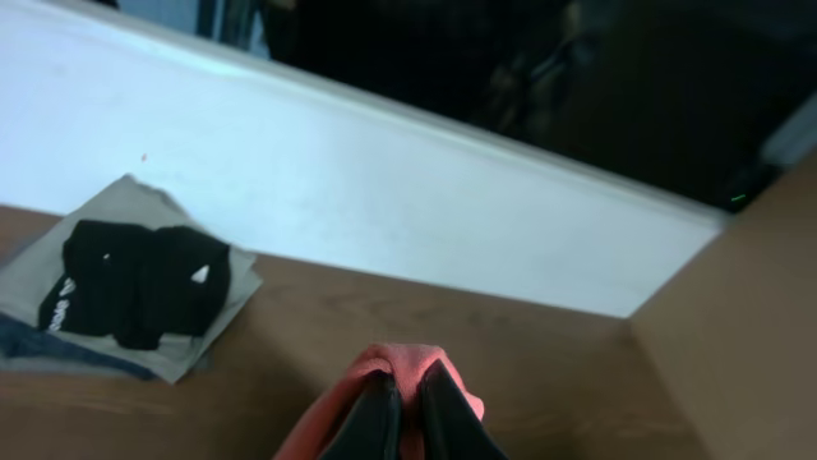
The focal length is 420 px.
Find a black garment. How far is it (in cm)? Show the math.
Location: (129, 293)
Edge pixels: (123, 347), (149, 231)
Apparent span = √((149 - 123)² + (347 - 231)²) = 119 px
Physical span ≈ 16.5 cm
Depth = focal length · physical span / apparent span = 420 · 16.5 / 119 = 58.2 cm
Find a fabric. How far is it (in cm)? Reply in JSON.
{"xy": [404, 362], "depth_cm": 8.6}
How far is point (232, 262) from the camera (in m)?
0.694
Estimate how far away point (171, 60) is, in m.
0.600
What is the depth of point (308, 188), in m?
0.770
